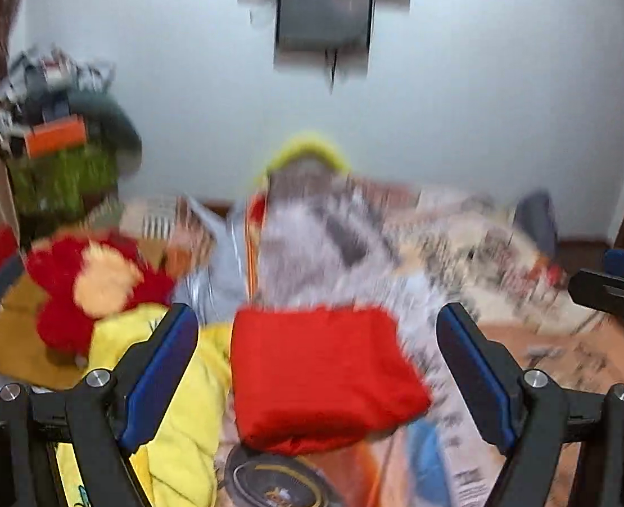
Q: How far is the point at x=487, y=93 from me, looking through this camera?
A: 1.372 m
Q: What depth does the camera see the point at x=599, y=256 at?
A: 1.732 m
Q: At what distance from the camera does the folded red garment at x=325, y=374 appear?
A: 0.413 m
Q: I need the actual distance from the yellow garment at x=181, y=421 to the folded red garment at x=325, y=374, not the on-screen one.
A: 0.185 m
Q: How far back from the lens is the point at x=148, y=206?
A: 1.019 m
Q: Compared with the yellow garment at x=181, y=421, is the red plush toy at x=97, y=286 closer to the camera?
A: nope
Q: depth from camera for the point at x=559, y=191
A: 1.626 m
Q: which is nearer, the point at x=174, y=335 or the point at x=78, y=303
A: the point at x=174, y=335
